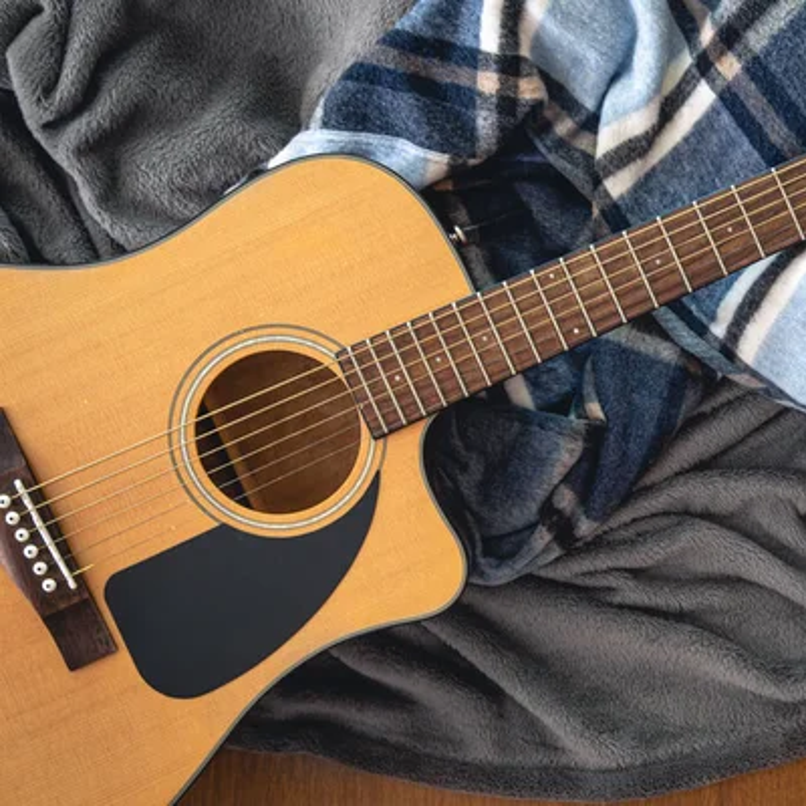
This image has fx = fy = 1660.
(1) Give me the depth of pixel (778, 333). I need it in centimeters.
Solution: approximately 103.4 centimeters
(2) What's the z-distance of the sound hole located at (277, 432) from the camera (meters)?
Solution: approximately 1.015 meters
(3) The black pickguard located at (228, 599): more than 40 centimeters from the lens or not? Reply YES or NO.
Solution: YES
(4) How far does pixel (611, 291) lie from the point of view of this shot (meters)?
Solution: approximately 0.970 meters
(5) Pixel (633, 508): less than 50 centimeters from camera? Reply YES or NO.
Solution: NO
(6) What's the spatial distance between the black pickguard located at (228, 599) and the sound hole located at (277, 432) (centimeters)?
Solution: approximately 10.8 centimeters
